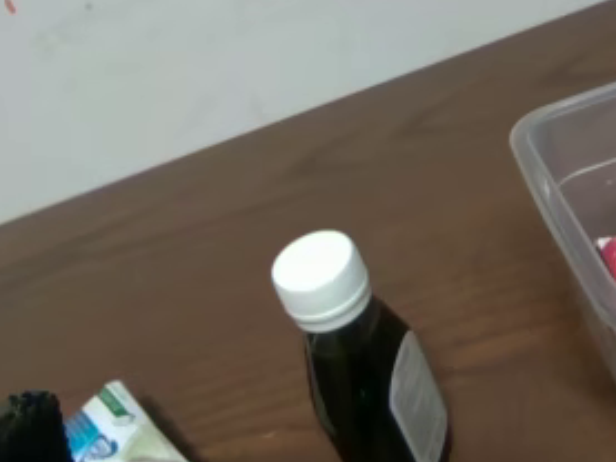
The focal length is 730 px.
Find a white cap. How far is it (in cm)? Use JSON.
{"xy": [321, 269], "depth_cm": 23.8}
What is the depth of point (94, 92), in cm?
59.0
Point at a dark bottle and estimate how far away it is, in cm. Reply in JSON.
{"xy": [374, 389], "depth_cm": 25.1}
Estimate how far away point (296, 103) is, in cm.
61.8
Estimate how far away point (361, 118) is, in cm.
58.2
